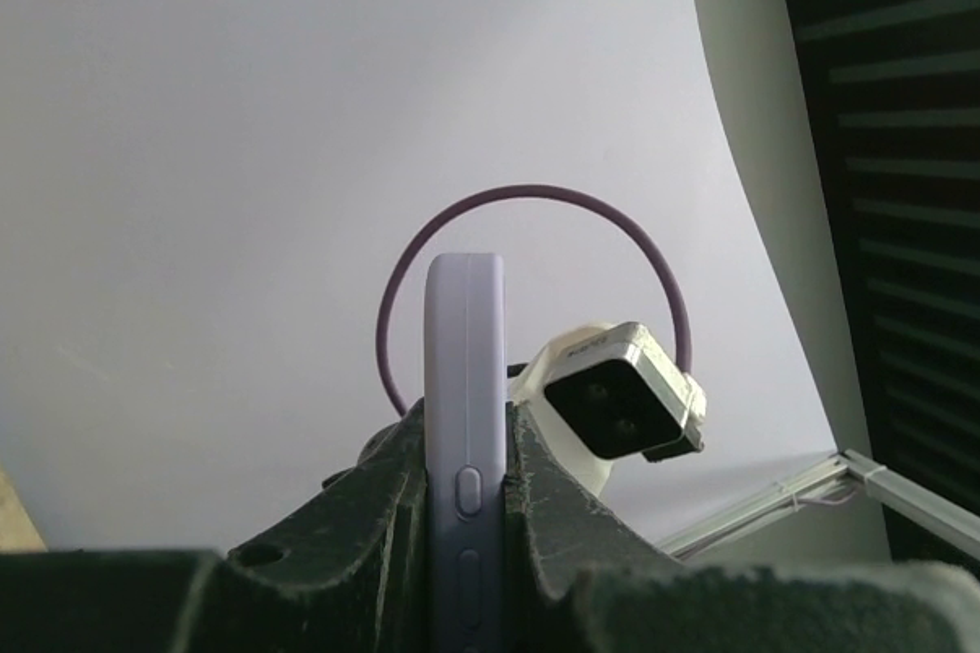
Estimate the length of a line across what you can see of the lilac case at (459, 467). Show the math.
Actual size ≈ 1.2 cm
Edges: (426, 467), (504, 467)
Size in pixels = 504 - 426 = 78 px
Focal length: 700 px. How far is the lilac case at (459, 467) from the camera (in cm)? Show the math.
Depth = focal length · actual size / size in pixels = 700 · 1.2 / 78 = 10.8 cm
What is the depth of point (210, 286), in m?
0.749
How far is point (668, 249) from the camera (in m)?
0.883
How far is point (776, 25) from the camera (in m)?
2.372
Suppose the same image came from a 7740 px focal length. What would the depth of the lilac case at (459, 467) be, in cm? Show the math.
Depth = focal length · actual size / size in pixels = 7740 · 1.2 / 78 = 119.1 cm
